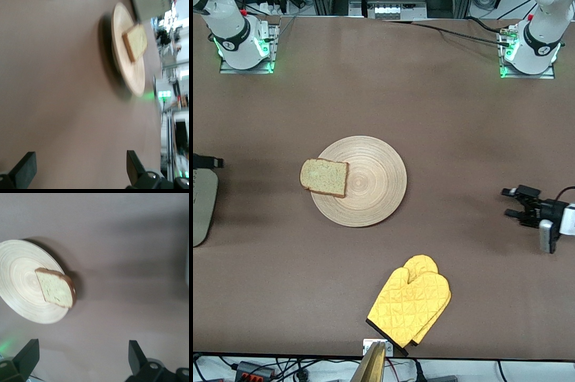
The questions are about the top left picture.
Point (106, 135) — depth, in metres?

Depth: 0.365 m.

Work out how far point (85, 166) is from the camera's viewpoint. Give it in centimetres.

I'd estimate 27.8 cm.

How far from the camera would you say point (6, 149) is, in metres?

Point (6, 149) sits about 0.165 m away.

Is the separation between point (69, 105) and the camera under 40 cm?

Yes

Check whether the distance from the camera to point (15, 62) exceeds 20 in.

No

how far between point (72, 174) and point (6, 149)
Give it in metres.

Around 0.124 m.

